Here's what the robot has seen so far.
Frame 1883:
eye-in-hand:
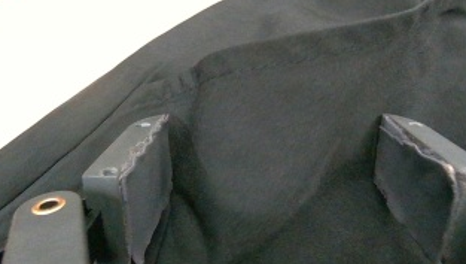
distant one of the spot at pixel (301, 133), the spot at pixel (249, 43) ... the spot at pixel (249, 43)
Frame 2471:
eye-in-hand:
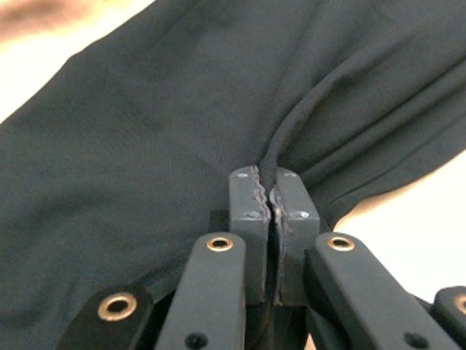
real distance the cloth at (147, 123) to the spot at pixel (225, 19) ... 76 millimeters
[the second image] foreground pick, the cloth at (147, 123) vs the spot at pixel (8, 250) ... the spot at pixel (8, 250)
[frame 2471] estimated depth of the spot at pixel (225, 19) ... 182 millimeters
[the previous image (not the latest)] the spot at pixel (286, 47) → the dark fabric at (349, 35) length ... 27 millimeters
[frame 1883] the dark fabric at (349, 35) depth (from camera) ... 135 millimeters
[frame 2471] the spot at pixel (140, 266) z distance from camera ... 122 millimeters
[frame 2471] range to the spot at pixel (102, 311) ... 56 millimeters
